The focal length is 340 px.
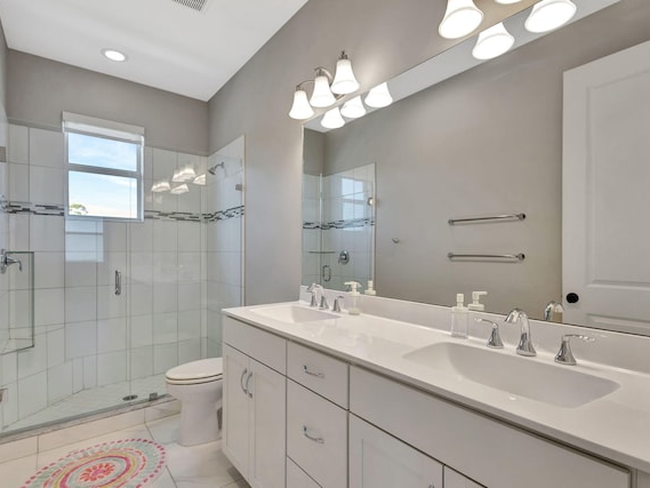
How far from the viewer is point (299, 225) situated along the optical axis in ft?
6.89

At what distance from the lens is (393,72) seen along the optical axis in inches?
61.4

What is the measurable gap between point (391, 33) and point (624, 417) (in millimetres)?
1596

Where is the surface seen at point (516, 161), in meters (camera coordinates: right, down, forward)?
(0.64, -0.27, 1.15)

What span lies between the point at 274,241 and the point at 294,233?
22 cm

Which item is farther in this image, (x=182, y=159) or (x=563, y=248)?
(x=182, y=159)

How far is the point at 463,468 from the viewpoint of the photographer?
0.72 meters

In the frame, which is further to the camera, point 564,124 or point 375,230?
point 375,230

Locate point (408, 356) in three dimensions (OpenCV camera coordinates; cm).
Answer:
(25, 34, 103)

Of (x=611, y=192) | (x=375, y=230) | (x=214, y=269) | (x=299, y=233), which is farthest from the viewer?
(x=214, y=269)

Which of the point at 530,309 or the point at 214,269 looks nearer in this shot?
the point at 530,309

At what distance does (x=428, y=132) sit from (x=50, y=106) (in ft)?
9.19

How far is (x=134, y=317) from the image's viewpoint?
112 inches

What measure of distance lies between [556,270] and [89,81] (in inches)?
132

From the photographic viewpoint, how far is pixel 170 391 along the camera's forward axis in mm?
2011

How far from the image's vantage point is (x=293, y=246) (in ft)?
7.07

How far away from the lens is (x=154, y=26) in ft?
7.19

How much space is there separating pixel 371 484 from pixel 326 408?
0.24 m

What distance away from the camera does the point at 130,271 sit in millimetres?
2845

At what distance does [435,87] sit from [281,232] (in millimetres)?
1252

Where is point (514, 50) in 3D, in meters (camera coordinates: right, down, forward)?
(0.64, -0.65, 1.16)

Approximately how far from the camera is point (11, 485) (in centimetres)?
165

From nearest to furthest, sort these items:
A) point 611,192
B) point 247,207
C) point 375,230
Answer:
point 611,192 → point 375,230 → point 247,207
